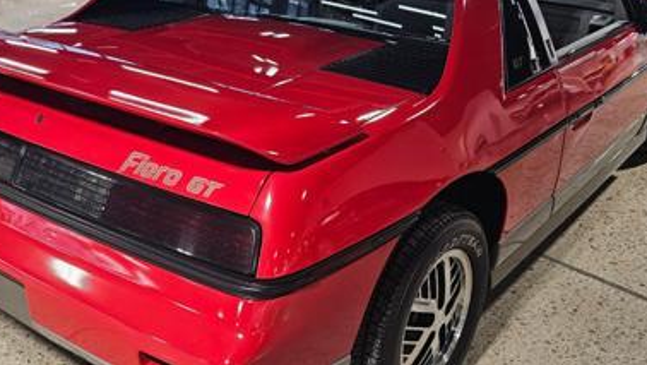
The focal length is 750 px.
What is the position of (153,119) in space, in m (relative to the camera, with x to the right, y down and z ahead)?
(-0.37, -0.14, 1.59)

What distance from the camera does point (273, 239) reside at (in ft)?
4.98

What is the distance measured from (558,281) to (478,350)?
1.97ft

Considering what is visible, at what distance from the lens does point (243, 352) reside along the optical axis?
149 cm

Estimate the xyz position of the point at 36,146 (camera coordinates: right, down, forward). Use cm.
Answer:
(-72, -9, 185)

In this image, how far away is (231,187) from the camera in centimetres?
157

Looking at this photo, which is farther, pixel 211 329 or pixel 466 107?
pixel 466 107

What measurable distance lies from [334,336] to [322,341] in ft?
0.13

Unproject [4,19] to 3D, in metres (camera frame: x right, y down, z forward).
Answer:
(-3.02, -1.54, 6.92)

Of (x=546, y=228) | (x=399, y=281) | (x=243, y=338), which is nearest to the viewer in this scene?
(x=243, y=338)

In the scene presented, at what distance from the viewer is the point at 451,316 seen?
2214mm

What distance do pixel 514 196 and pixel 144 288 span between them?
126cm

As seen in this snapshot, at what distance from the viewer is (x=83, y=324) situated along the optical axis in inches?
66.7

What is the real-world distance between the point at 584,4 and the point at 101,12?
203 centimetres

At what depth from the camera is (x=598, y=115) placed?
2.89 meters

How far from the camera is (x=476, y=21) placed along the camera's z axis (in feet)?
7.07

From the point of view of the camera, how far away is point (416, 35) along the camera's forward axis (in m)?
2.40

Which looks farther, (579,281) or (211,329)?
(579,281)

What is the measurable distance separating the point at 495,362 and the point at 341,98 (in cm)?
111

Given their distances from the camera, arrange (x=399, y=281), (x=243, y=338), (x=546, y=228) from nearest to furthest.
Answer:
(x=243, y=338)
(x=399, y=281)
(x=546, y=228)

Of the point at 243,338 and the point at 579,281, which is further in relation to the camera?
the point at 579,281

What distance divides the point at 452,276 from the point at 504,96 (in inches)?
21.1

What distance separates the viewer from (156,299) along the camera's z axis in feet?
5.19
